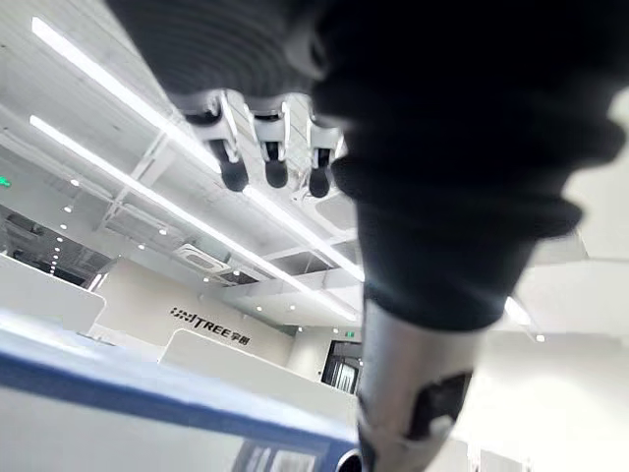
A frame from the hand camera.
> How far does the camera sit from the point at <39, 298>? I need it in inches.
32.5 in
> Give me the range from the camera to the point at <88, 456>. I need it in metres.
0.125 m
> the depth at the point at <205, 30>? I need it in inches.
2.1 in
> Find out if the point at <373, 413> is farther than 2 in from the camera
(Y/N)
Y
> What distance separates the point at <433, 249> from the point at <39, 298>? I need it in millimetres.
1131 mm
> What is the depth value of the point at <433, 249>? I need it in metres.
0.053 m
